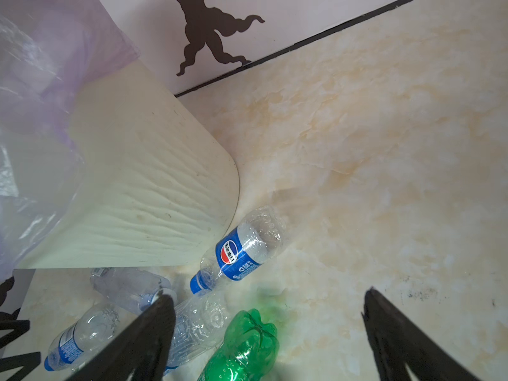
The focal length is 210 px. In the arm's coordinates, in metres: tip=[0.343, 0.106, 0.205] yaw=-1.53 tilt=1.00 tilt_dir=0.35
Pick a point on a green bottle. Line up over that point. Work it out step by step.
Green bottle: at (244, 357)
Where the gripper would land: (336, 296)
Offset right in the picture: about -0.092 m
Offset up in the picture: about -0.053 m
Picture right, in the arm's axes = (cos(yaw), sin(yaw)) = (cos(-1.53), sin(-1.53)) = (0.041, -0.999)
Picture up, in the arm's axes = (-sin(yaw), cos(yaw)) = (0.999, 0.041)
Move = offset right * picture right + offset up * picture up = -0.092 * (0.041, -0.999) + (-0.053) * (0.999, 0.041) = (-0.057, 0.090) m
Goal = tip + move = (0.343, 0.106) + (-0.057, 0.090) = (0.286, 0.196) m
Distance to move = sqrt((-0.057)^2 + 0.090^2) = 0.107 m
Already lined up (within 0.02 m)? 0.107 >= 0.02, so no
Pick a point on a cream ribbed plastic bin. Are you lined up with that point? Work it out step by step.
Cream ribbed plastic bin: at (151, 210)
Where the gripper would land: (336, 296)
Offset right in the picture: about -0.153 m
Offset up in the picture: about 0.076 m
Picture right, in the arm's axes = (cos(yaw), sin(yaw)) = (cos(-1.53), sin(-1.53)) = (0.041, -0.999)
Picture up, in the arm's axes = (-sin(yaw), cos(yaw)) = (0.999, 0.041)
Move = offset right * picture right + offset up * picture up = -0.153 * (0.041, -0.999) + 0.076 * (0.999, 0.041) = (0.070, 0.156) m
Goal = tip + move = (0.343, 0.106) + (0.070, 0.156) = (0.413, 0.262) m
Distance to move = sqrt(0.070^2 + 0.156^2) = 0.171 m
Lined up (within 0.02 m)? 0.171 >= 0.02, so no
